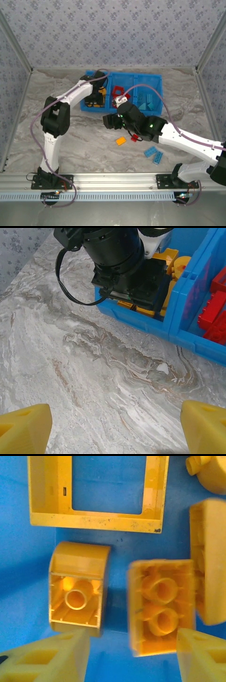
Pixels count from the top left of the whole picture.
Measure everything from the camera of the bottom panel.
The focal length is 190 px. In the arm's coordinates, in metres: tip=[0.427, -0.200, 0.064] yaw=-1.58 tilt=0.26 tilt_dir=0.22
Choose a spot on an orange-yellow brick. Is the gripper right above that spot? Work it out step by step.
Orange-yellow brick: pixel (163, 606)
Spot straight below the gripper: (133, 630)
Offset right in the image ≈ 0.017 m
Offset up in the image ≈ 0.012 m
Image right, in the arm's axes = (cos(yaw), sin(yaw)) = (cos(-1.58), sin(-1.58)) = (-0.009, -1.000)
Image up, in the arm's axes = (-sin(yaw), cos(yaw)) = (1.000, -0.009)
Move = offset right * image right + offset up * image up = 0.017 * (-0.009, -1.000) + 0.012 * (1.000, -0.009) = (0.012, -0.017) m
New position = tip + move = (0.427, -0.200) + (0.012, -0.017) = (0.439, -0.217) m
Length of the move = sqrt(0.012^2 + (-0.017)^2) = 0.021 m
Lined up (within 0.02 m)? 0.021 >= 0.02, so no
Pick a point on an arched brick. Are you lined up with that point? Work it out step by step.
Arched brick: pixel (77, 588)
Spot straight below the gripper: (133, 630)
Offset right in the image ≈ -0.032 m
Offset up in the image ≈ 0.022 m
Image right, in the arm's axes = (cos(yaw), sin(yaw)) = (cos(-1.58), sin(-1.58)) = (-0.009, -1.000)
Image up, in the arm's axes = (-sin(yaw), cos(yaw)) = (1.000, -0.009)
Move = offset right * image right + offset up * image up = -0.032 * (-0.009, -1.000) + 0.022 * (1.000, -0.009) = (0.022, 0.032) m
New position = tip + move = (0.427, -0.200) + (0.022, 0.032) = (0.449, -0.168) m
Length of the move = sqrt(0.022^2 + 0.032^2) = 0.039 m
Lined up (within 0.02 m)? 0.039 >= 0.02, so no
